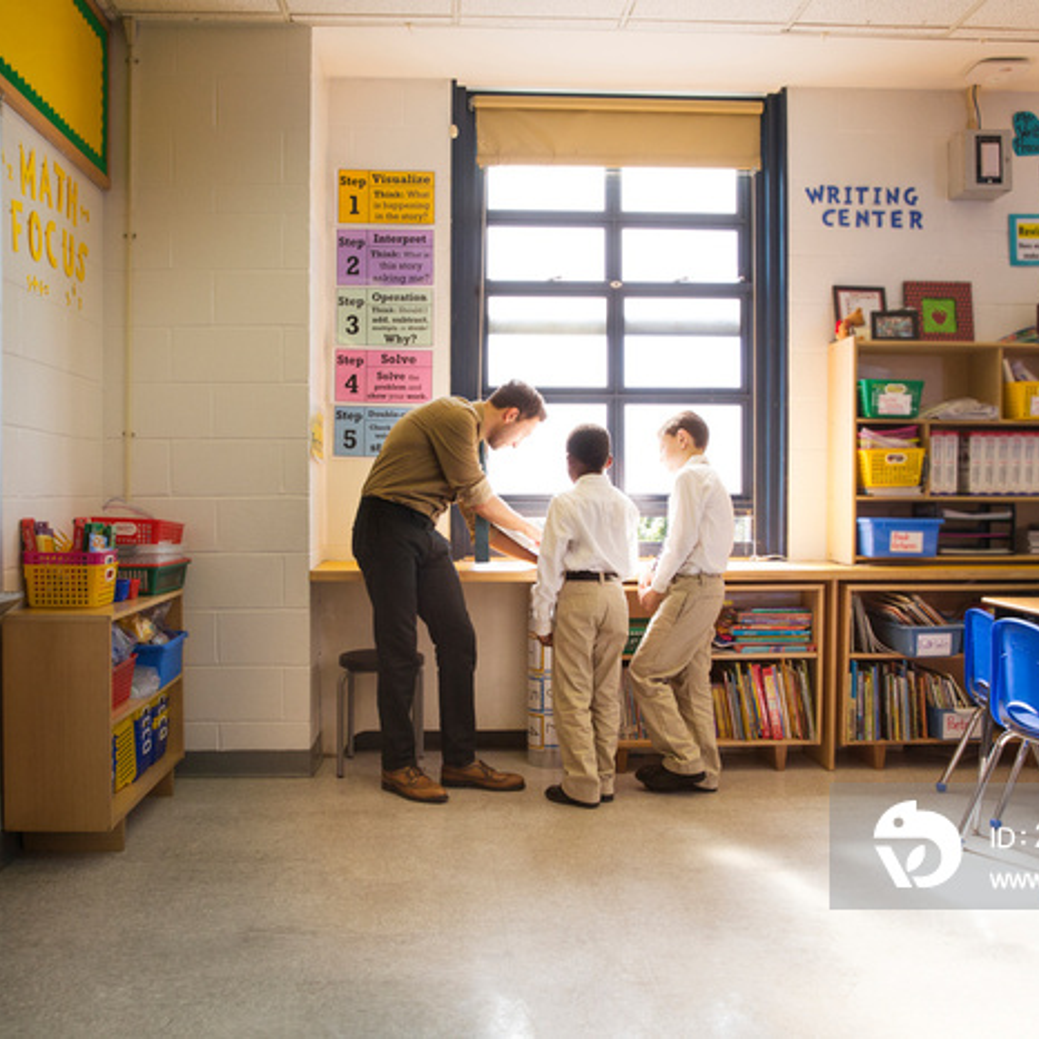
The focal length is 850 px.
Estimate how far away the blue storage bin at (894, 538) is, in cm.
372.5
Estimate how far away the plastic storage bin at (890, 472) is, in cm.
375.4
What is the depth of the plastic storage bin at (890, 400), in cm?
378.1
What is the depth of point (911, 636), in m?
3.588
